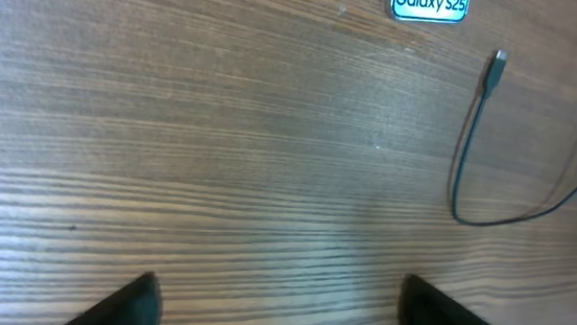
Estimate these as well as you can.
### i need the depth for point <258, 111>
229 millimeters

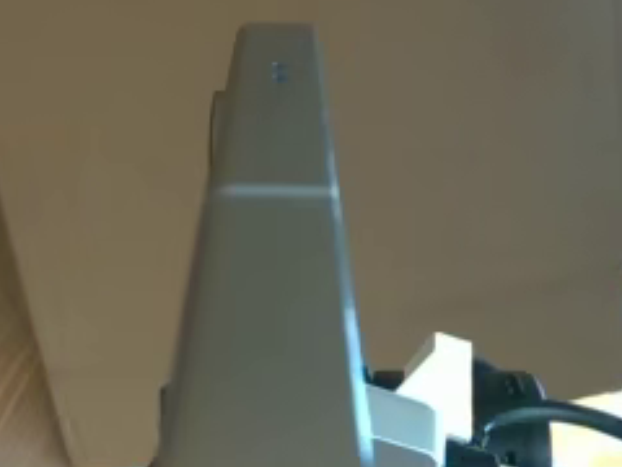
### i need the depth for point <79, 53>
829 millimeters

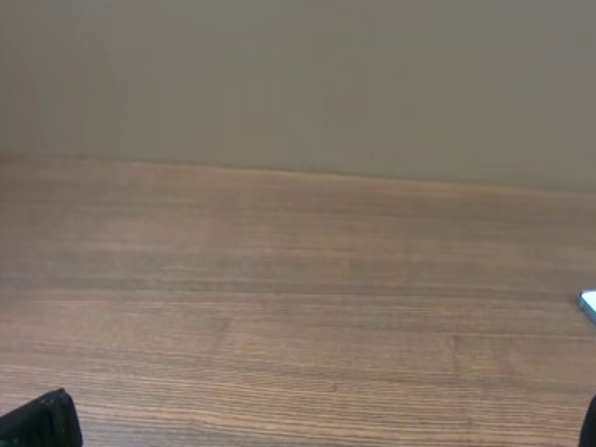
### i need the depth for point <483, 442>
289 millimeters

